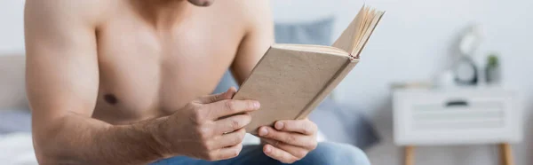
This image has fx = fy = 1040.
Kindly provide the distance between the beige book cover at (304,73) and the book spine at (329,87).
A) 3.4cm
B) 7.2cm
B
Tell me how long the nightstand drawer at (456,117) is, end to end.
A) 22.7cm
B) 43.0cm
B
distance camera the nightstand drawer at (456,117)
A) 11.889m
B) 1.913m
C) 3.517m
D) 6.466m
C
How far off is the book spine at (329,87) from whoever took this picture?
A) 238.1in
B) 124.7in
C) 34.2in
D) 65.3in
D
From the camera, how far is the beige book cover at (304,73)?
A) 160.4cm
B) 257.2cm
A
